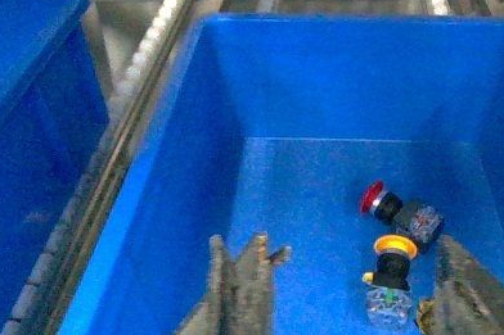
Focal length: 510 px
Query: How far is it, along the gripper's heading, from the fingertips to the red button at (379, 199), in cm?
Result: ~34.5 cm
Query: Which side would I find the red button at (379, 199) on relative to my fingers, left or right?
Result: Right
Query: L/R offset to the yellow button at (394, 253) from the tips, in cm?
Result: 6.7 cm right
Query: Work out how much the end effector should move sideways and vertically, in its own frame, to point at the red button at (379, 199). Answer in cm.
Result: 6.2 cm right and 24.9 cm down
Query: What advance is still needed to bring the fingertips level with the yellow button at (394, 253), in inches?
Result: ~10.8 in
